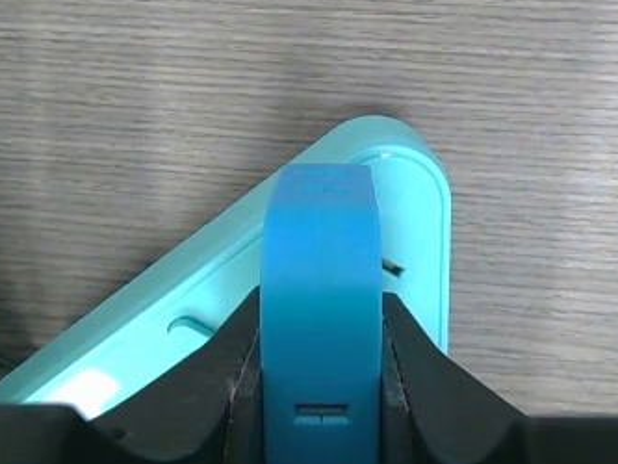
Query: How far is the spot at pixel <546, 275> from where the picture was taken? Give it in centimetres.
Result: 19.2
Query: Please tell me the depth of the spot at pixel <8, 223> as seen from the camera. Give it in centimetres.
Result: 20.5
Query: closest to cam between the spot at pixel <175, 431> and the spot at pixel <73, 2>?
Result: spot at pixel <175, 431>
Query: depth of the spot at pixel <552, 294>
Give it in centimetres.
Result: 19.2
